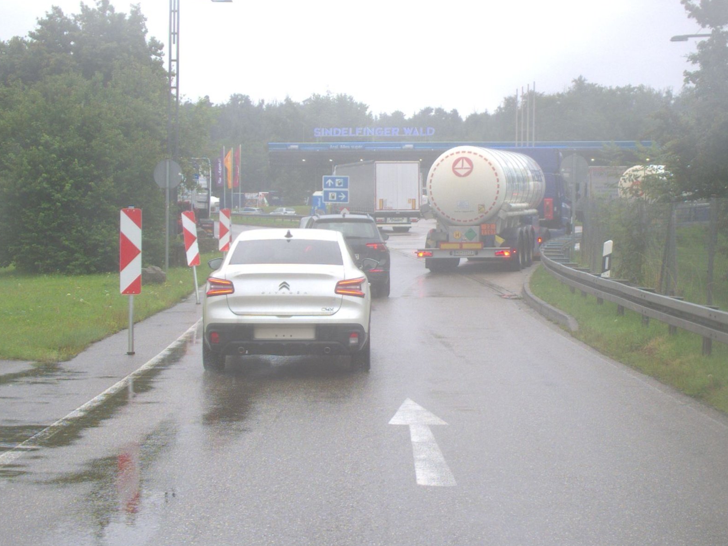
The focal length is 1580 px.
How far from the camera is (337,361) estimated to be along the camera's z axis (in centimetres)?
1563

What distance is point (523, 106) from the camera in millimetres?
40212

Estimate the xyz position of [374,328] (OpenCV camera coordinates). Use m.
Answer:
(0.11, 0.55, 15.81)

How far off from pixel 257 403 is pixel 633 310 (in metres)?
7.25

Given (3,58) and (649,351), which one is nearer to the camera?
(649,351)

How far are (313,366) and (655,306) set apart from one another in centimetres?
885

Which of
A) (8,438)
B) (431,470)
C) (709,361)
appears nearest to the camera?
(8,438)

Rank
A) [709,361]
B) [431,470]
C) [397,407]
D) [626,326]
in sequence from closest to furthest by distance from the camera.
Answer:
[431,470] → [397,407] → [709,361] → [626,326]

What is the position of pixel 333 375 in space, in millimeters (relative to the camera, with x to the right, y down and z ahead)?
(-309, 1022, 15864)

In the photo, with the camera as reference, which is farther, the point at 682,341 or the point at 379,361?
the point at 682,341

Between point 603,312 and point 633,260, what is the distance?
4.30 ft

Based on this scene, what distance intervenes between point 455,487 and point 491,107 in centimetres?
3148

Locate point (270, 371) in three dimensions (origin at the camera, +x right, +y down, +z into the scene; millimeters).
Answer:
(-915, 961, 15570)

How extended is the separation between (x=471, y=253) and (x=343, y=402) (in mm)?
25203

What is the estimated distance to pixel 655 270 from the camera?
2423cm

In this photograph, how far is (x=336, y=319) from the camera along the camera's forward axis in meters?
15.6

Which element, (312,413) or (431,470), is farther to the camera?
(312,413)

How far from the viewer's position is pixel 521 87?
132 ft

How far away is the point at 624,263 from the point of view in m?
23.1

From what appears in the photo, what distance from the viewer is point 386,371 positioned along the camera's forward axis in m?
15.9

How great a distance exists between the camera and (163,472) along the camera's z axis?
18705mm

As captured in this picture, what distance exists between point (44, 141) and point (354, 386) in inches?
1065

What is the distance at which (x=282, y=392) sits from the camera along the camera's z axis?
50.9 ft
